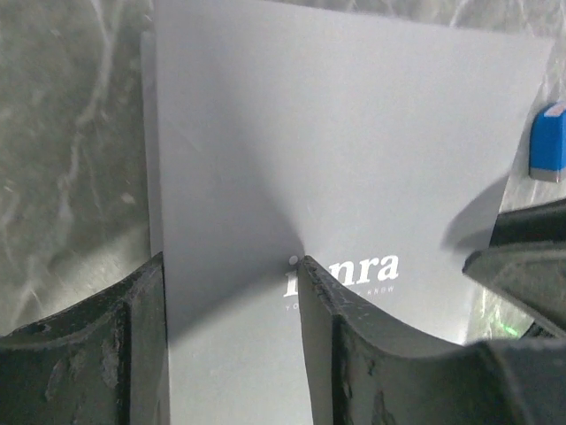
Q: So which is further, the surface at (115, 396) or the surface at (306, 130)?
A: The surface at (306, 130)
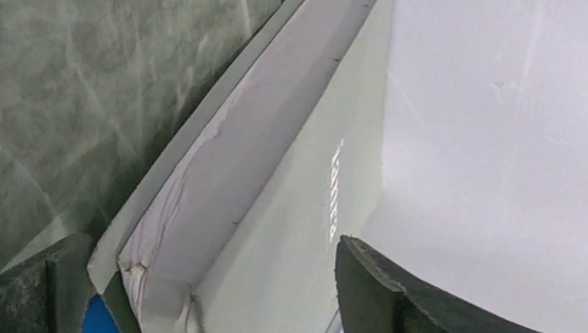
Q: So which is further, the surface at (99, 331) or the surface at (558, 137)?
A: The surface at (558, 137)
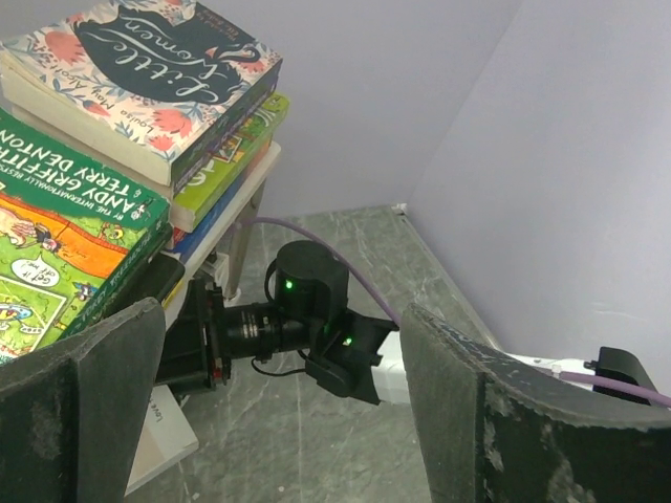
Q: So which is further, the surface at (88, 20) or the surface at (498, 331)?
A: The surface at (498, 331)
